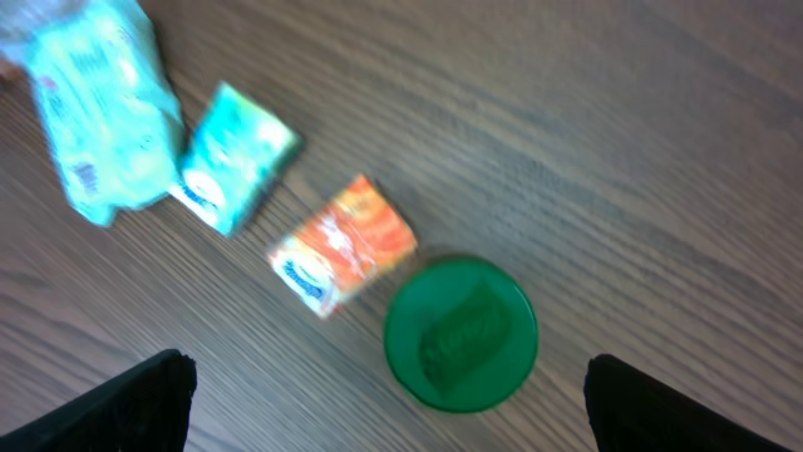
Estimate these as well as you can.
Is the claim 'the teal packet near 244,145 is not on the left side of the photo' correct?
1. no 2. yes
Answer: 1
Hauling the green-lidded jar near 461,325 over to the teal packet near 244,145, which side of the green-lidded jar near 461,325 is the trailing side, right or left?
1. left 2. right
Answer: 2
